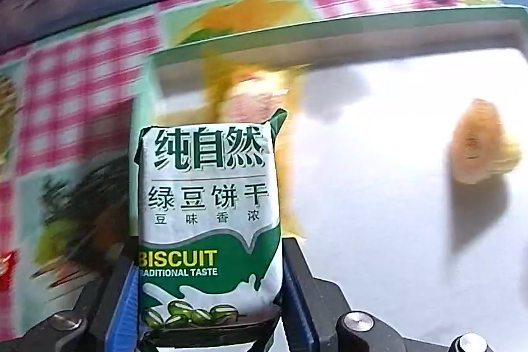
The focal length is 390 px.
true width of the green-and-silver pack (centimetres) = 4
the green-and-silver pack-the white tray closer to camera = green-and-silver pack
